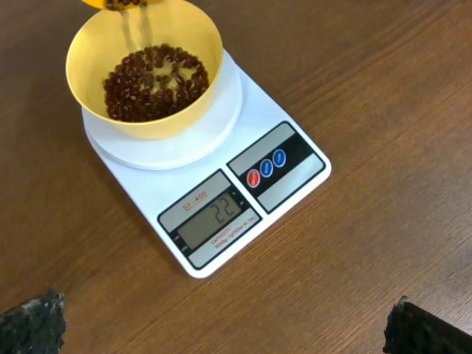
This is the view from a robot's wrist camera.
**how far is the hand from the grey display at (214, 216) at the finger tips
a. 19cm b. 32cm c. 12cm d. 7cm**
a

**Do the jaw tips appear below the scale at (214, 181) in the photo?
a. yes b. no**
a

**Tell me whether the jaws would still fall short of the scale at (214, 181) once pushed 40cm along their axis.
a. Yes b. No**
b

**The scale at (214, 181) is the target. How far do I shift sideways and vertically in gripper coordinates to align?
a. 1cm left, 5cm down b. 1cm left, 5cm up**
a

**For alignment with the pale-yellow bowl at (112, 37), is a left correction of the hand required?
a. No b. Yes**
b

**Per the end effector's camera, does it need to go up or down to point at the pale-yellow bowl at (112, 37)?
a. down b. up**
b

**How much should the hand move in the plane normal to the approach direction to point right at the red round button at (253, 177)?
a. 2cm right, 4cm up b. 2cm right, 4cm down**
b

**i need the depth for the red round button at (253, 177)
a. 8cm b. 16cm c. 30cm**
c

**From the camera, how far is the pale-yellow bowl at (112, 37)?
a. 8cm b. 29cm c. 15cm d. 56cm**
b

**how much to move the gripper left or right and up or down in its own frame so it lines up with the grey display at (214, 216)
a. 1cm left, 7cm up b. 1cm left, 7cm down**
b

